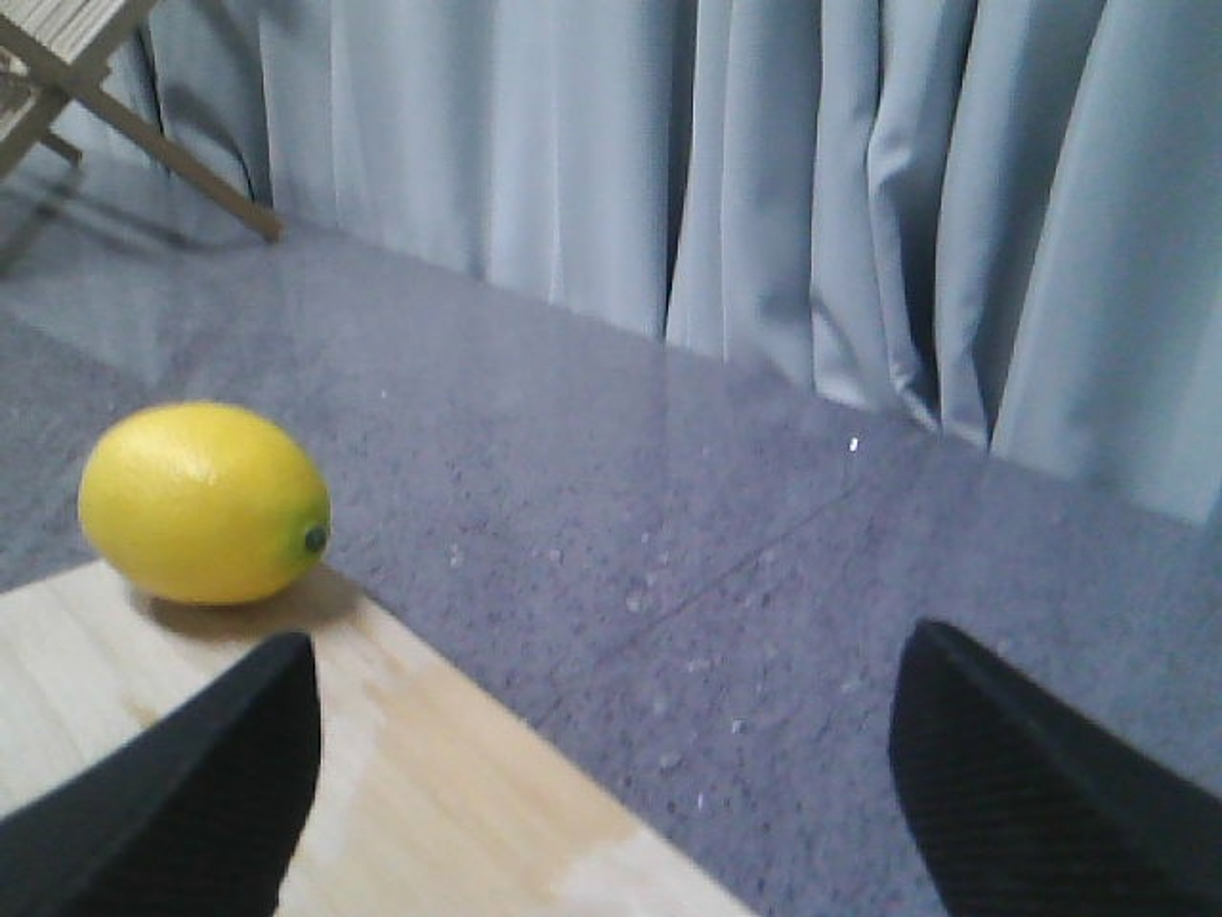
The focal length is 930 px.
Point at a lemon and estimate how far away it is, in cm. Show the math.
Location: (201, 501)
Opposite edges: (205, 402), (205, 604)
Apparent size = 604 - 402 = 202 px
Actual size ≈ 6.5 cm
Distance = focal length × actual size / apparent size = 930 × 6.5 / 202 = 29.9 cm
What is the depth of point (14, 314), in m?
0.632
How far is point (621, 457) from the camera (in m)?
0.479
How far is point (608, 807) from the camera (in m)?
0.247
